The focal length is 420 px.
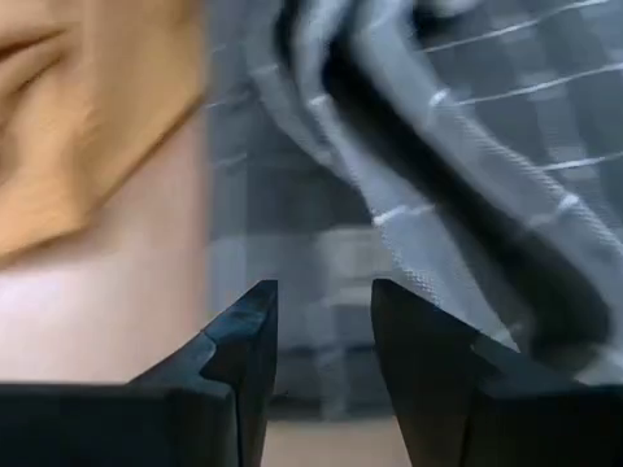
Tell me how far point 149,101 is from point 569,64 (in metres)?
0.180

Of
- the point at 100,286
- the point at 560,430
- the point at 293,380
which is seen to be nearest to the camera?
the point at 560,430

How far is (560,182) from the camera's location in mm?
146

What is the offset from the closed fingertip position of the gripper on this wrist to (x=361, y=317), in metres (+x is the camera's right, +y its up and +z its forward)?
(0.012, -0.009, 0.032)

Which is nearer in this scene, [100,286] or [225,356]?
[225,356]

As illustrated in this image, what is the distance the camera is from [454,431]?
0.068m

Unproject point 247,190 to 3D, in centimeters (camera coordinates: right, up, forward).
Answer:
(-2.5, 1.7, 16.4)

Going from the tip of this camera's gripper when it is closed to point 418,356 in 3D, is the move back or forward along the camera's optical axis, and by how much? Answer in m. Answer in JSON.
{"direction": "back", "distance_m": 0.030}

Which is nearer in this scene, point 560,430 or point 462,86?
point 560,430

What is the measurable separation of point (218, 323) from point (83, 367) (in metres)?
0.120

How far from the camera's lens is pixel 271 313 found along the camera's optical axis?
8.6cm

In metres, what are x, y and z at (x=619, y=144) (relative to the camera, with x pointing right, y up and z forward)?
(0.104, 0.030, 0.147)

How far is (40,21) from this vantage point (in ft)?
0.647

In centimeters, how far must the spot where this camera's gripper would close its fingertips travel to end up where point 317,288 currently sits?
3.8

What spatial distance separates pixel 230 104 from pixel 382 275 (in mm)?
97

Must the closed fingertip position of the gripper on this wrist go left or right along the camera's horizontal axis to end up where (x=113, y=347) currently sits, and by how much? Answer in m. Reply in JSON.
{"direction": "left", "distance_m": 0.084}

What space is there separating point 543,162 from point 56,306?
0.666 ft

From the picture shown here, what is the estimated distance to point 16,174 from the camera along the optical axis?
0.196 metres

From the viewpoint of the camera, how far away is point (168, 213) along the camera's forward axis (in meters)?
0.184

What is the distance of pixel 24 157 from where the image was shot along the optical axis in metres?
0.196

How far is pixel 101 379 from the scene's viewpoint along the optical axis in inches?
6.29

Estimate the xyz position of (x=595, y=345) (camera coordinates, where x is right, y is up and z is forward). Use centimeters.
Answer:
(8.0, -3.2, 12.2)

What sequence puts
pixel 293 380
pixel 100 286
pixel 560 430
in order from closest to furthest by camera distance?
pixel 560 430
pixel 293 380
pixel 100 286

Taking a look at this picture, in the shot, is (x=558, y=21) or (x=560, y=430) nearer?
(x=560, y=430)

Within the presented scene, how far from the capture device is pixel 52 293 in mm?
181

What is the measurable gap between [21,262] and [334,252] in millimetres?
153
